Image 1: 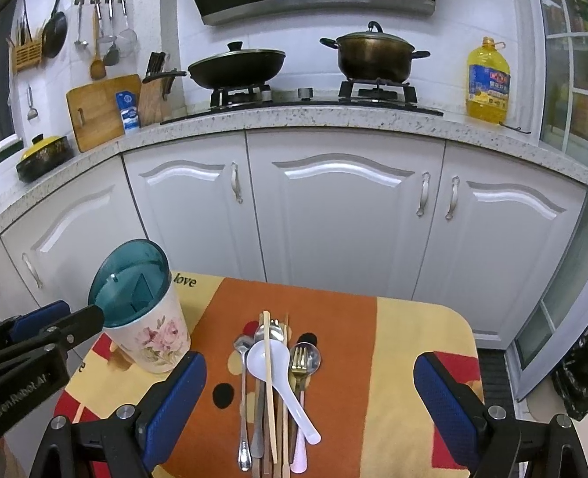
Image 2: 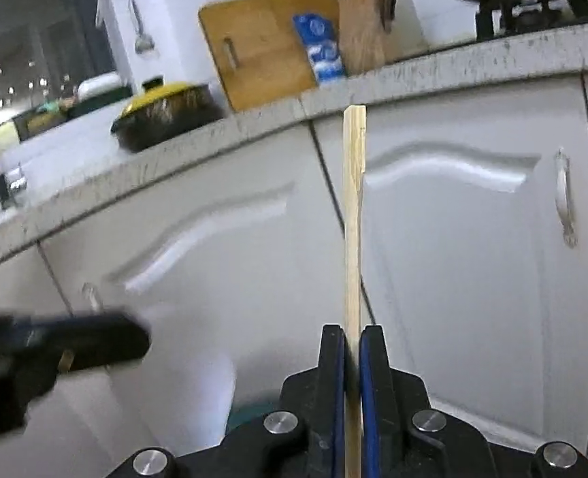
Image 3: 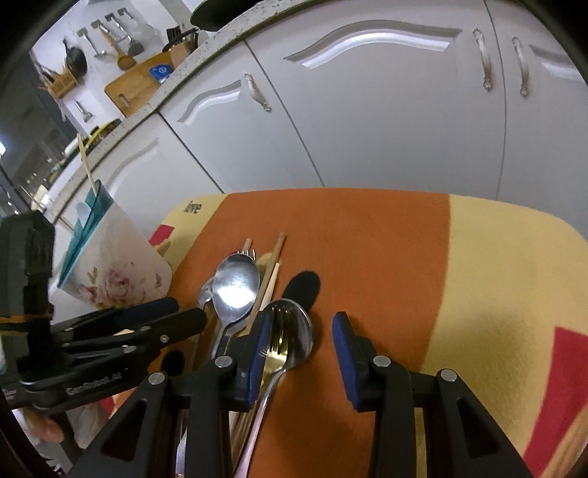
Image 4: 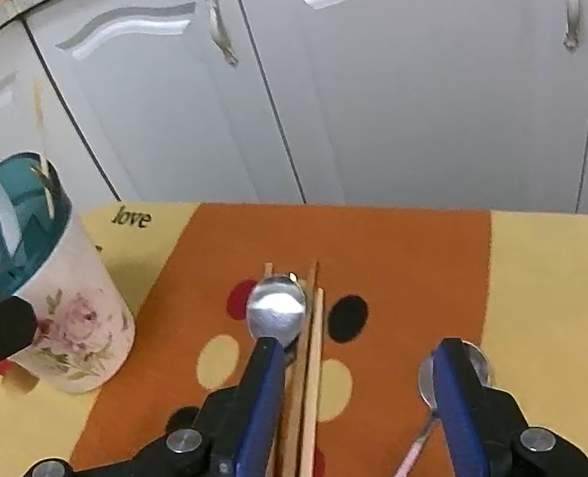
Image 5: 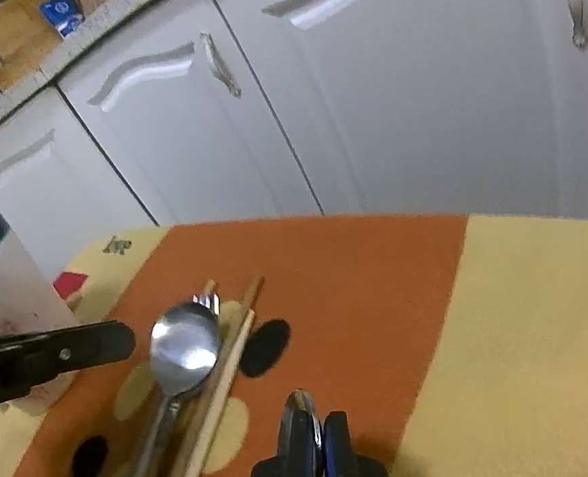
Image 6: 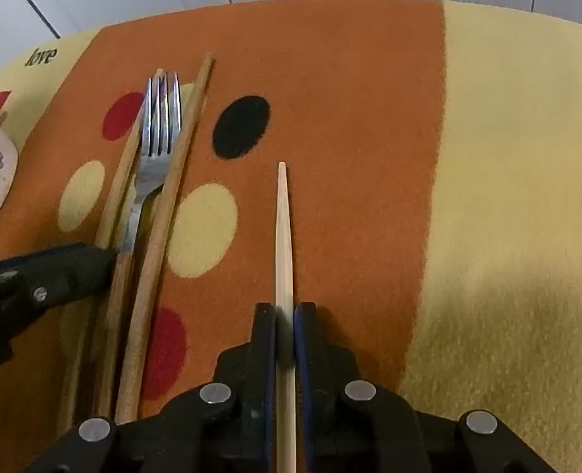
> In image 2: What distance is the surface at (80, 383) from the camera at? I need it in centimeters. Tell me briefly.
Around 51.5 cm.
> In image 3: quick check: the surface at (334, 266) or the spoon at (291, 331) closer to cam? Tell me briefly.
Should be the spoon at (291, 331).
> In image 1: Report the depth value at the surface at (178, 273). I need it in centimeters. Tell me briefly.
About 49.5 cm from the camera.
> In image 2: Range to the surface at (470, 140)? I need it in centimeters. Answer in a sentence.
The camera is 46.1 cm from the surface at (470, 140).
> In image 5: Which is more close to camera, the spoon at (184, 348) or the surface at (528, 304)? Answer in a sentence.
The surface at (528, 304) sits closer.
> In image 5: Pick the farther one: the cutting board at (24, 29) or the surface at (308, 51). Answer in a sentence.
The cutting board at (24, 29) is farther.
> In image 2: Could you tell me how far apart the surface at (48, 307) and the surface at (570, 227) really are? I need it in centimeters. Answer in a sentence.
It comes to 64.9 cm.
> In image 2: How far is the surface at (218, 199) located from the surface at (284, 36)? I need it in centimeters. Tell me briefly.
Approximately 54.1 cm.
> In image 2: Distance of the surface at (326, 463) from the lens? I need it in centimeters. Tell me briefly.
Maybe 7.1 cm.
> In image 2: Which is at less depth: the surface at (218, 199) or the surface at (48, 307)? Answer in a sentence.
I'd say the surface at (48, 307).
